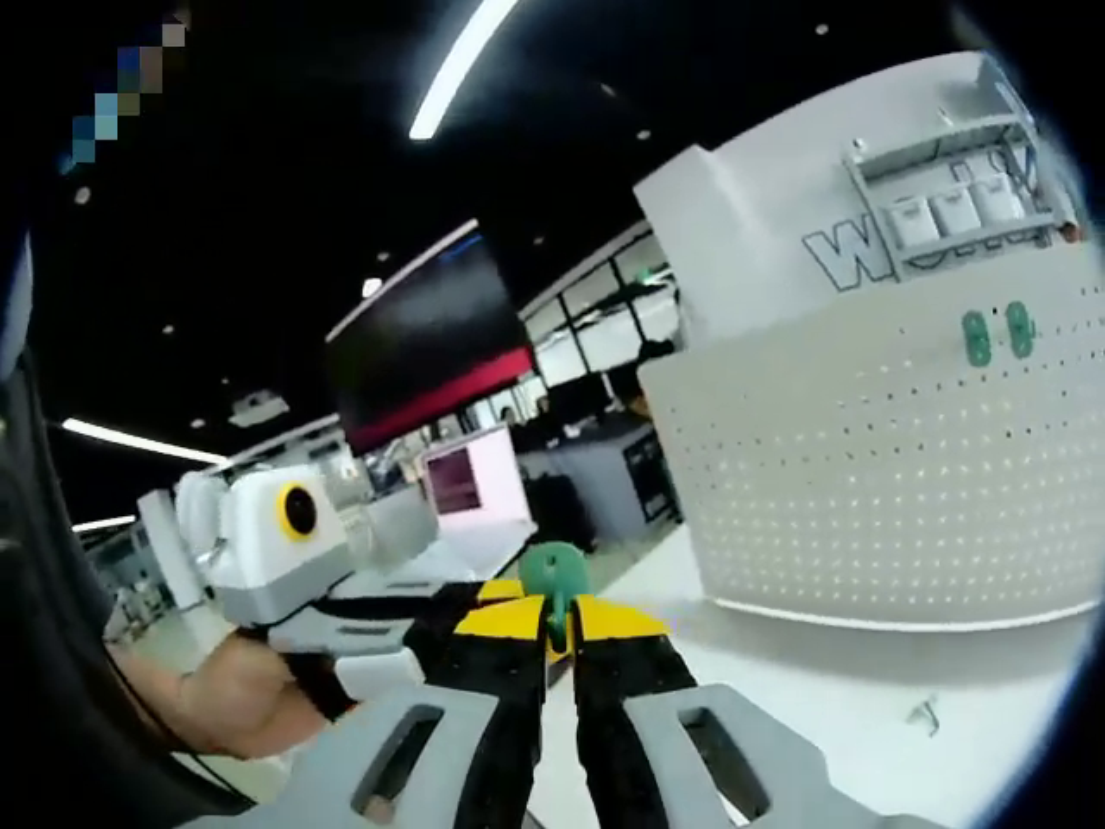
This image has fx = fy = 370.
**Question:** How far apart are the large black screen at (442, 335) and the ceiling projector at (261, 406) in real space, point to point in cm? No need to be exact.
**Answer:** 499

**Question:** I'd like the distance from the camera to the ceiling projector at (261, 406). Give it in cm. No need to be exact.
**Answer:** 383

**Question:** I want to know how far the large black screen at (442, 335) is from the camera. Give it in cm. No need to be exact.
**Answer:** 70

